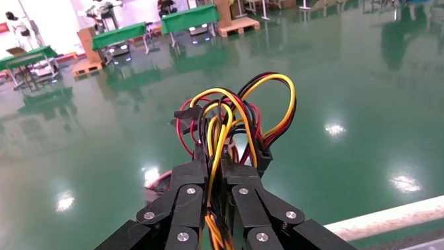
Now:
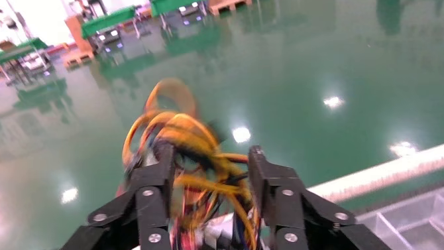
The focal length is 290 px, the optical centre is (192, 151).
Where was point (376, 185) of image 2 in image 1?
[371, 230]
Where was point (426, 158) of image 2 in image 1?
[421, 208]
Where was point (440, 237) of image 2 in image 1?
out of view
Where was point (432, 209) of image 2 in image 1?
out of view
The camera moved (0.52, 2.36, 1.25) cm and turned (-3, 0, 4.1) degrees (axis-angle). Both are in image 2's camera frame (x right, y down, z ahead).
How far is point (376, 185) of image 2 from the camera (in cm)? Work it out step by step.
Same point in image 1: (371, 230)
Lens distortion: small
Without the rotation = (371, 230) rotated by (3, 0, -4.1) degrees = (374, 201)
Parallax in y = 201 − 185 = 16 px
Pixels from centre = 201 − 151 = 50 px
Depth = (focal length × move down − pixels from centre × move ahead) / parallax = (290 × 2.36 − 50 × 1.25) / 16 = (684.4 − 62.5) / 16 = 621.9 / 16 = 38.9 cm
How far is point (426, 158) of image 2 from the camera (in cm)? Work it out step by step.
Same point in image 1: (421, 208)
Lens distortion: small
Without the rotation = (421, 208) rotated by (3, 0, -4.1) degrees = (422, 176)
Parallax in y = 176 − 158 = 18 px
Pixels from centre = 176 − 151 = 25 px
Depth = (focal length × move down − pixels from centre × move ahead) / parallax = (290 × 2.36 − 25 × 1.25) / 18 = (684.4 − 31.25) / 18 = 653.15 / 18 = 36.3 cm
